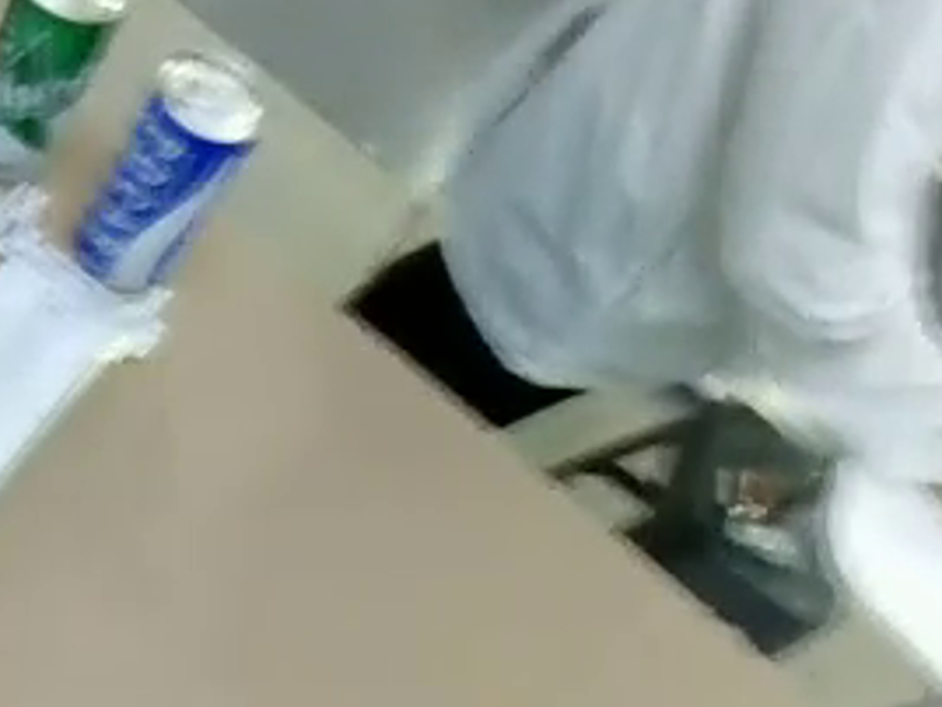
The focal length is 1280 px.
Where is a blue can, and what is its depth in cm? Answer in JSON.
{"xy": [190, 145], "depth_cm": 53.1}
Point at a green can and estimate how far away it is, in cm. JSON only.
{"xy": [68, 5], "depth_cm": 51.9}
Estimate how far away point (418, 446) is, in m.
0.677
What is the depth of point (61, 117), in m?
0.584
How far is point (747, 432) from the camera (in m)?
1.536
